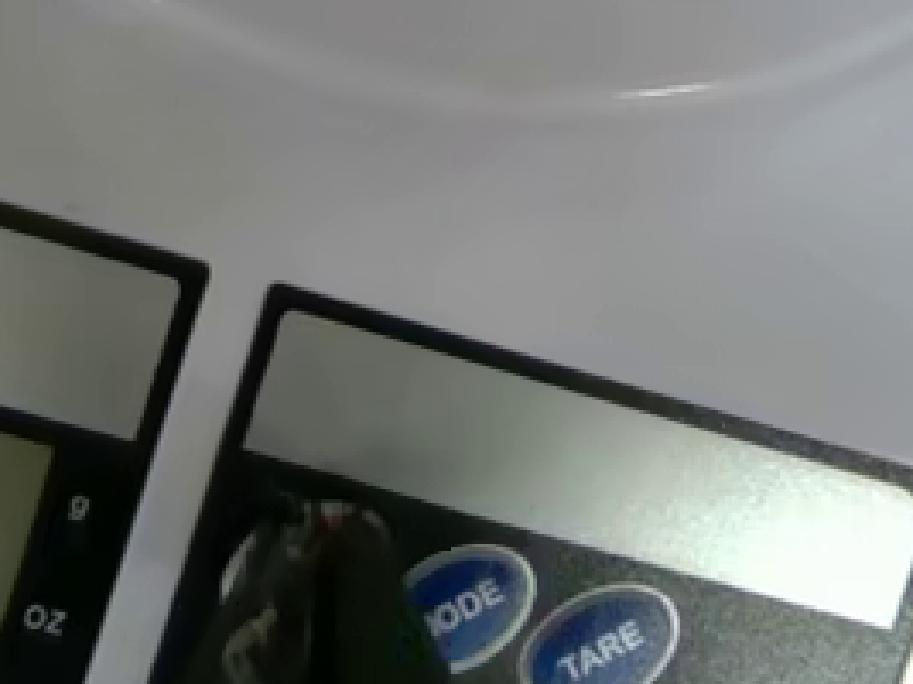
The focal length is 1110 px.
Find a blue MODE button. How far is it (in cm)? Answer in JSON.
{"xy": [470, 600], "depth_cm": 10.3}
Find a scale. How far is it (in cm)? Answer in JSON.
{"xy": [719, 217], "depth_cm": 10.5}
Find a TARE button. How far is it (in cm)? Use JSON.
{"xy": [606, 651], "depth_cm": 10.4}
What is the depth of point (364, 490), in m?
0.10
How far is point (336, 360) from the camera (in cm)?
10.1
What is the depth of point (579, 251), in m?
0.10
